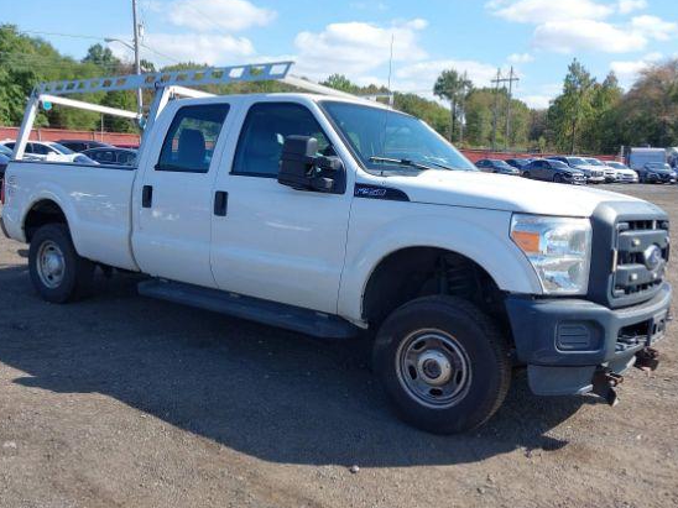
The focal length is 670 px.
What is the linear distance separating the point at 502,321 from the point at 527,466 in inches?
35.8

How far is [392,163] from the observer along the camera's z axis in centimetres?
477

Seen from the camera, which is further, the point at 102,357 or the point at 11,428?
the point at 102,357

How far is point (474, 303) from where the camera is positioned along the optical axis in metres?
4.40

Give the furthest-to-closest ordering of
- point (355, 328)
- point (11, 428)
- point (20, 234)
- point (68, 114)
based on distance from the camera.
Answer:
point (68, 114)
point (20, 234)
point (355, 328)
point (11, 428)

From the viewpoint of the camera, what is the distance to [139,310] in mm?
6926

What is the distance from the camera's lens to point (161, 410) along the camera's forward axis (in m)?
4.44

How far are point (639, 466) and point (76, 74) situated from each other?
75011 millimetres

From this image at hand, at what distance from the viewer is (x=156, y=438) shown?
4.04 metres

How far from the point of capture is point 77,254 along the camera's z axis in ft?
22.4

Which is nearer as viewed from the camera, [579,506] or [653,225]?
[579,506]

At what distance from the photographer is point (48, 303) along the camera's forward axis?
7131 millimetres

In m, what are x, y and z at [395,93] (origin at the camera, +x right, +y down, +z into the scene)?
(0.55, -1.58, 6.64)

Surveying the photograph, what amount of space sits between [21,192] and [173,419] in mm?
4094

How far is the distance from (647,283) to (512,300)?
1045 mm

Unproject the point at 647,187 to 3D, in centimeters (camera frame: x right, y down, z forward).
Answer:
(2016, -436, 4358)

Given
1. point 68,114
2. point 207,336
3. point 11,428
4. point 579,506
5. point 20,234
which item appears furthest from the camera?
point 68,114

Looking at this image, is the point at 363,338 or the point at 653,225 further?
the point at 363,338

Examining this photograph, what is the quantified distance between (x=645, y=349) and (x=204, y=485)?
285 centimetres

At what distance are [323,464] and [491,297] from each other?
153 centimetres

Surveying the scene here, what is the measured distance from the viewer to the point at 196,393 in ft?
15.6

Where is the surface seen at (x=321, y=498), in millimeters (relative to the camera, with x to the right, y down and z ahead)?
(-92, 1254, 3423)

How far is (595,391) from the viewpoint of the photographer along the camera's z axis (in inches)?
157
